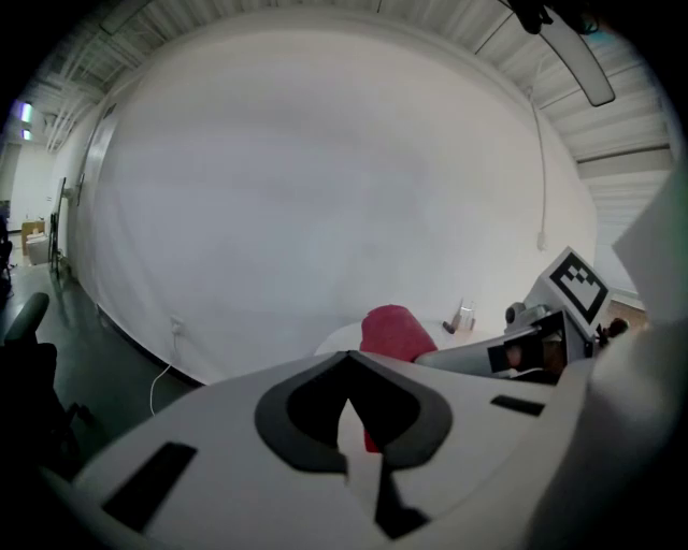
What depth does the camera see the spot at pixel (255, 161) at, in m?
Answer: About 0.430 m.
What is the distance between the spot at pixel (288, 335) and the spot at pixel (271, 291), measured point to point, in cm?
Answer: My estimate is 17.0 cm.
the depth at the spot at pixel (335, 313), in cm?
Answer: The camera is 54.6 cm from the spot at pixel (335, 313).
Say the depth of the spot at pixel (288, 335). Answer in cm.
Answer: It's 54.5 cm away.
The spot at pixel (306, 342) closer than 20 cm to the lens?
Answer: No
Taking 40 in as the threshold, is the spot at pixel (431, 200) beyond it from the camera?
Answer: No
